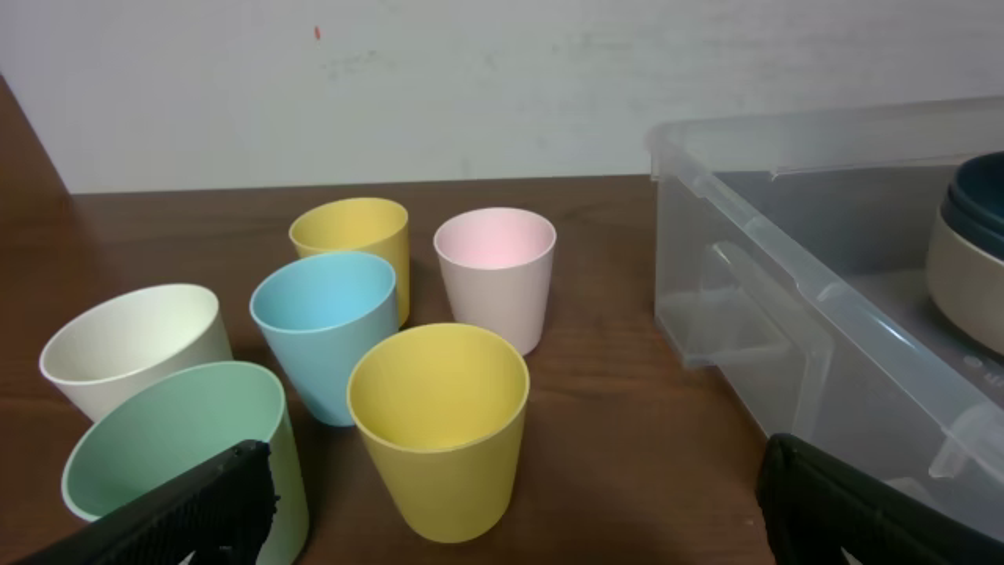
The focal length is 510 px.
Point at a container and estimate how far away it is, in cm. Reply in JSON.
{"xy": [803, 193], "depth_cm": 35.2}
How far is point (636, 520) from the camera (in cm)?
24.9
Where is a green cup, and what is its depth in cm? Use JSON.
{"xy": [214, 407], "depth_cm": 23.3}
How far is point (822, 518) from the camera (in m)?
0.070
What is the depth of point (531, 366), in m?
0.339
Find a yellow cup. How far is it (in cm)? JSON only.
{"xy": [441, 379], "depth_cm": 25.3}
